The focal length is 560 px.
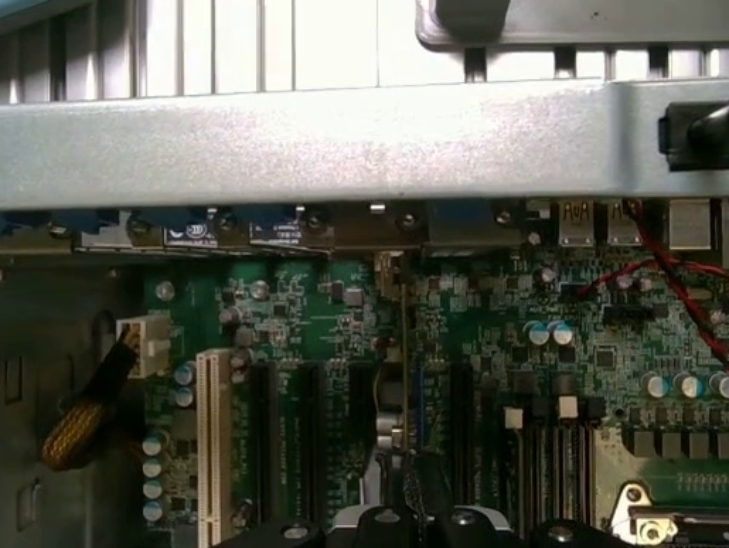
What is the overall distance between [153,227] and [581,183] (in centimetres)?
9.4

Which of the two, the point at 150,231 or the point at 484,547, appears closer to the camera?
the point at 484,547

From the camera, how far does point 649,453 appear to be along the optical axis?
21.6 centimetres

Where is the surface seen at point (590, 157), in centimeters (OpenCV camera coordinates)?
(3.2, -1.6, 7.7)

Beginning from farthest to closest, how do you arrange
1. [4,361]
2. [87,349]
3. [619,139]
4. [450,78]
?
[450,78] > [87,349] > [4,361] > [619,139]

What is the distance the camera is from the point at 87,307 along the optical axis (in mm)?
217

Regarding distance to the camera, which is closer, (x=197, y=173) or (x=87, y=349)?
(x=197, y=173)

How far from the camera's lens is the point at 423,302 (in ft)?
0.759

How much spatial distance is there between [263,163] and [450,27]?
19.1 centimetres

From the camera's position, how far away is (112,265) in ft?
0.753

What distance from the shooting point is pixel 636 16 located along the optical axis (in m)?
0.234

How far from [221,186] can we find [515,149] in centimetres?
4.3

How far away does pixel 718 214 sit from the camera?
0.628 ft

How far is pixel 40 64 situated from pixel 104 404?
0.586ft

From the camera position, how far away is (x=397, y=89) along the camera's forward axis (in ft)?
0.261

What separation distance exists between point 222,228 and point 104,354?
0.133m

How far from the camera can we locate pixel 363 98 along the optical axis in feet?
0.263

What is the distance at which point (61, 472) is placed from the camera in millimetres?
186

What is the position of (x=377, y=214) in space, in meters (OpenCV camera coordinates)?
(0.003, -0.013, 0.122)

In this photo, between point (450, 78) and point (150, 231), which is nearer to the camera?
point (150, 231)

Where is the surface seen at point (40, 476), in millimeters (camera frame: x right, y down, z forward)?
(-110, 69, 190)

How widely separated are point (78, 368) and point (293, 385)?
0.083 m

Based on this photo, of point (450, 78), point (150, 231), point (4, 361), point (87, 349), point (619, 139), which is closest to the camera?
point (619, 139)
